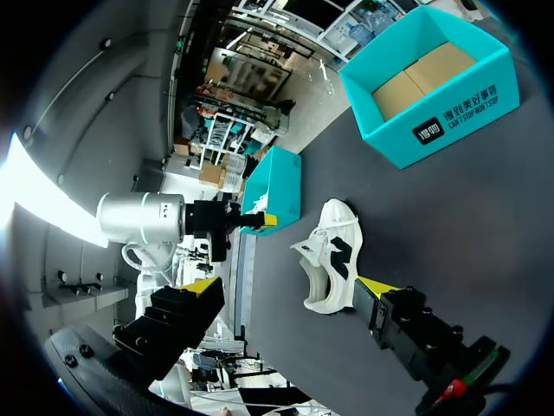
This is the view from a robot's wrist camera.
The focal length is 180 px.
**Question:** the camera and the shoe seen at (329, 256) more than 30 centimetres apart? Reply YES or NO.
**Answer:** YES

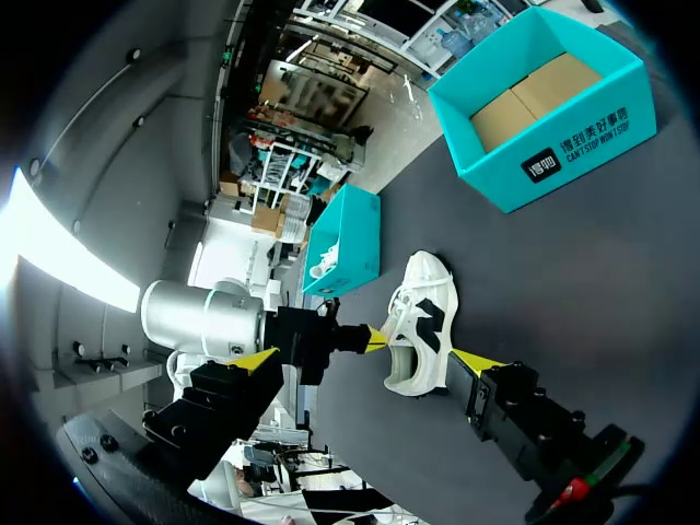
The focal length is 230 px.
**Question:** the camera and the shoe seen at (413, 378) more than 20 centimetres apart? Reply YES or NO.
**Answer:** YES

